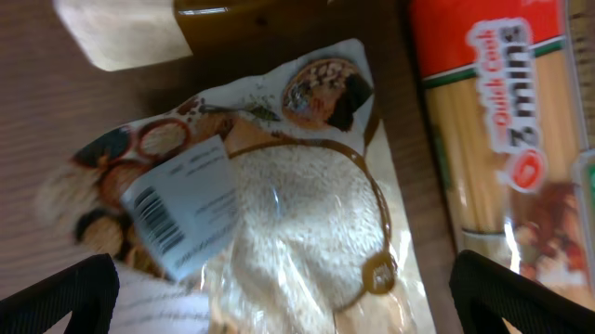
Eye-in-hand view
<question>What distance separates the surface at <37, 206> from the camera?</question>
<answer>14.0cm.</answer>
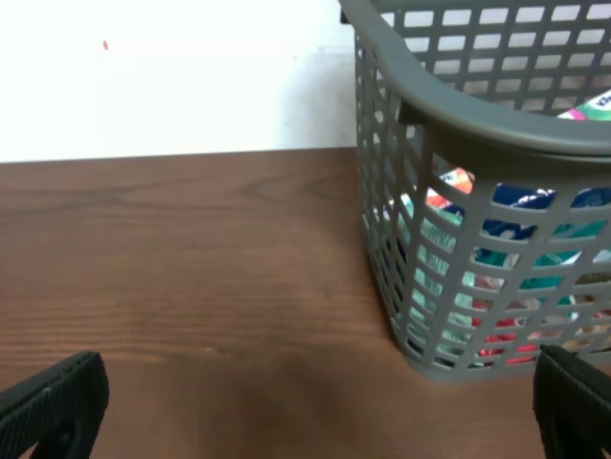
<question>What distance separates the surface at <133, 395> from the camera?</question>
<answer>35.9cm.</answer>
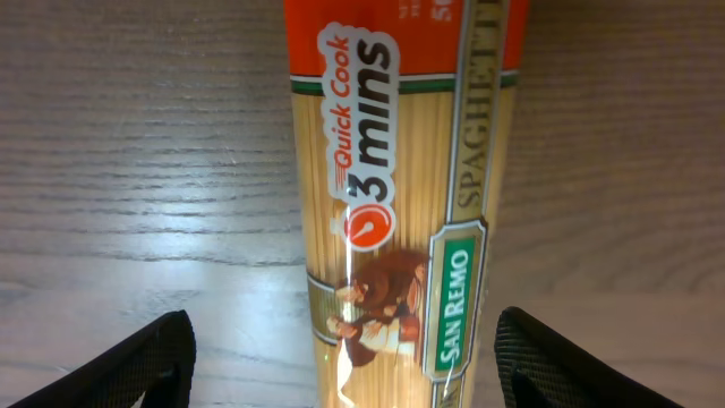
<question>What distance separates the surface at <482, 343> from the camera?</question>
<answer>20.8cm.</answer>
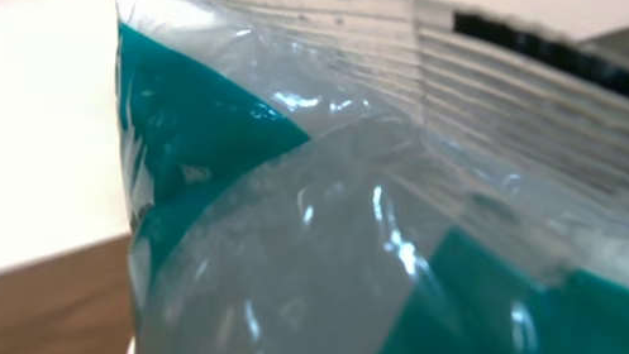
<question>What distance separates the surface at <100, 134> from the camera?</question>
<answer>45.0cm.</answer>
